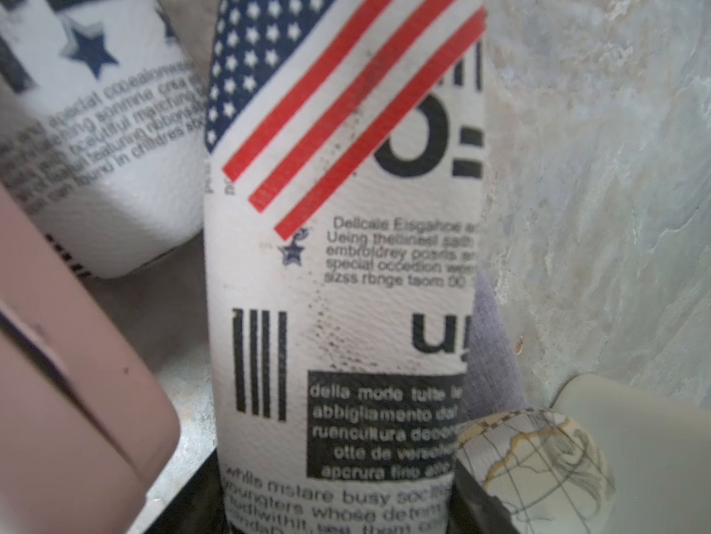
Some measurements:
[request] Work out whether point [602, 502] or point [410, 293] is the more distant one.
[reply] point [602, 502]
[request] is point [650, 494] behind the map-print case seen at [531, 458] depth-wise
Return a boolean.
[reply] true
[request] How far away from the viewer does point [587, 28] sit? Give it in m.
[reply] 0.19m
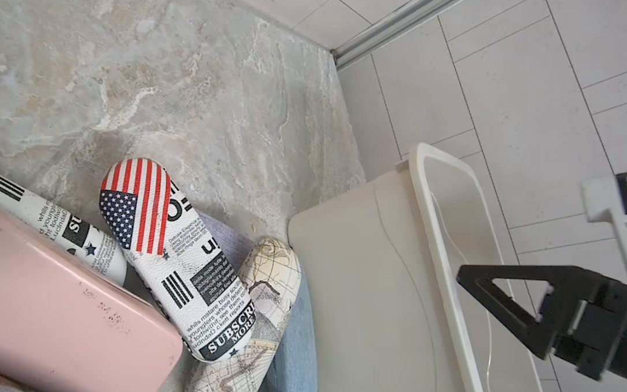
[request] Work out whether point [325, 358] or the pink case seen at [37, 316] is the more distant one.
[reply] point [325, 358]
[request] is point [493, 146] behind point [328, 196] depth-wise
Return a boolean.
[reply] true
[request] How far away from the viewer does point [346, 247] sit? Give it in m.
[reply] 0.43m
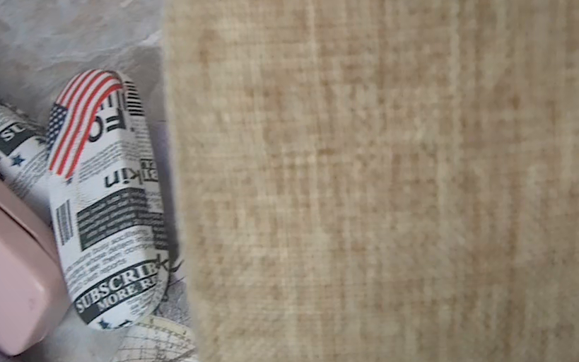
[request] Work out whether point [155, 269] or point [392, 101] is the more distant one.
[reply] point [155, 269]
[request] is point [136, 248] behind point [101, 57] depth-wise
Return a boolean.
[reply] false
[request] How far away from the viewer does point [65, 113] sit? Give it in m.
[reply] 0.36m
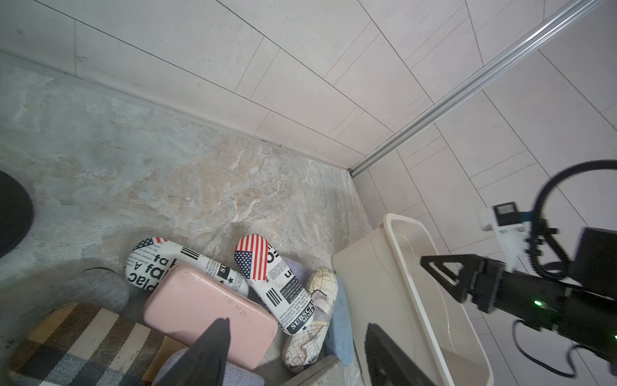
[request] Work out whether the newspaper-print case seen at [157, 263] or point [104, 155] is the more distant one.
[reply] point [104, 155]
[request] is the plaid case seen at [84, 341] behind the pink case seen at [210, 310] depth-wise
Return a boolean.
[reply] false
[request] How far away from the viewer does point [79, 226] sit? Give it in m.
[reply] 0.25m
